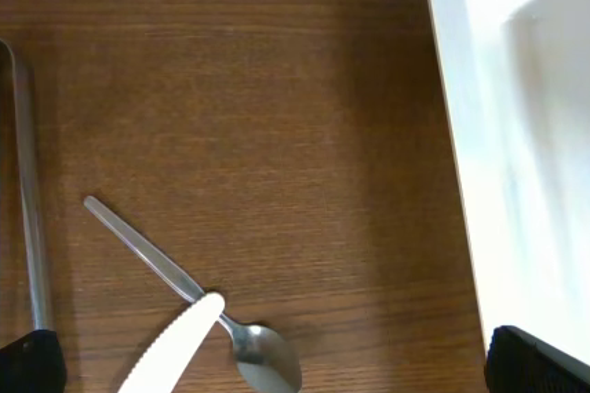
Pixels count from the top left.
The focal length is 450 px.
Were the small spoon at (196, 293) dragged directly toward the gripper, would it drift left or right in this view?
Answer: Right
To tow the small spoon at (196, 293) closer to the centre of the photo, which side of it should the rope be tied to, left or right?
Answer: Right
